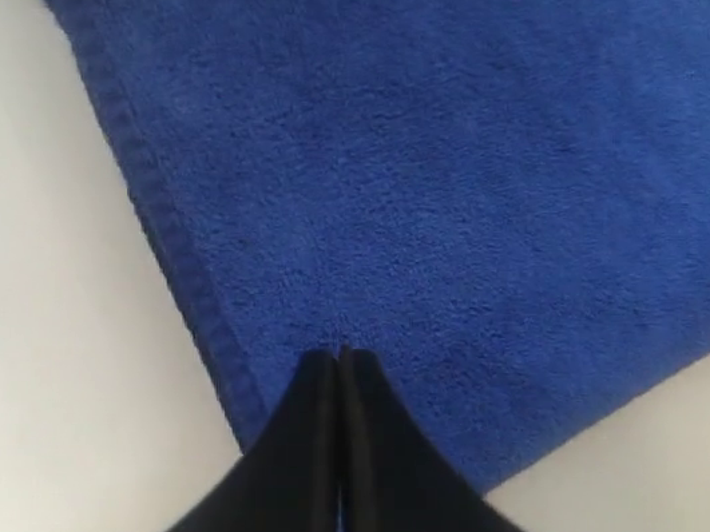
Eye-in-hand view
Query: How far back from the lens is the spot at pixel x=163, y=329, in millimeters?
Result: about 153 mm
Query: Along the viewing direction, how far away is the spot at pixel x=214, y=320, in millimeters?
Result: about 145 mm
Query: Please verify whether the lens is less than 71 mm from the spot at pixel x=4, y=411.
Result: nope
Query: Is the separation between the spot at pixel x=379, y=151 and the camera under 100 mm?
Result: nope
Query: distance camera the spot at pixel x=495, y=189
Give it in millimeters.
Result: about 165 mm
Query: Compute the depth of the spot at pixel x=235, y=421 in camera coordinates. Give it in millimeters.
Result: about 149 mm
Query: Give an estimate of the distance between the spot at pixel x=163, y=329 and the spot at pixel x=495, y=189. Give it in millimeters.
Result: about 87 mm
